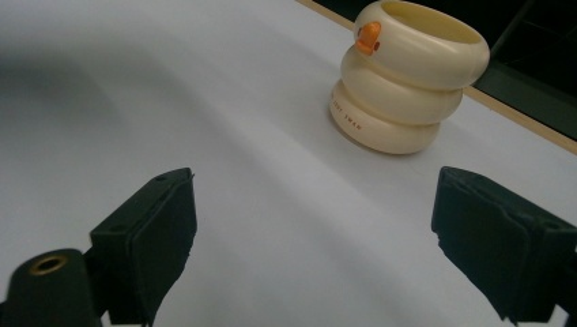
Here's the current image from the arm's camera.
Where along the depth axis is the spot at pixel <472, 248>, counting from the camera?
7.8 cm
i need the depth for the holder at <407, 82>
21.0 cm
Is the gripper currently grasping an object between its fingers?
No, the space between the gripper's fingers is empty.
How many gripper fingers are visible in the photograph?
Two gripper fingers.
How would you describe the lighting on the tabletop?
The lighting is rather dim and uneven, with soft shadows across the white surface.
